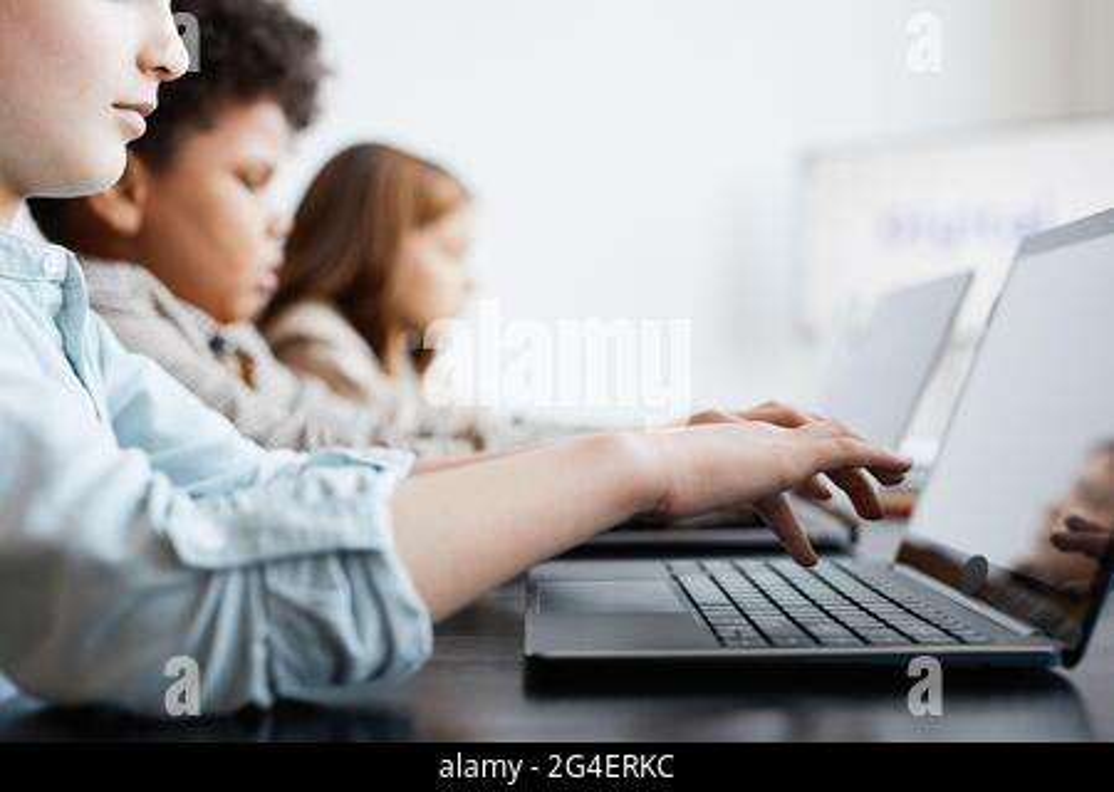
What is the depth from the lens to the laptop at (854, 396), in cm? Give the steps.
Edge pixels: (638, 553), (972, 272)
True span across the view ≈ 32.9 cm
Span in the image = sqrt((972 - 638)^2 + (553 - 272)^2) = 436 px
Focal length ≈ 1200 px
Distance from the camera = focal length * true span / span in the image = 1200 * 32.9 / 436 = 90.6 cm
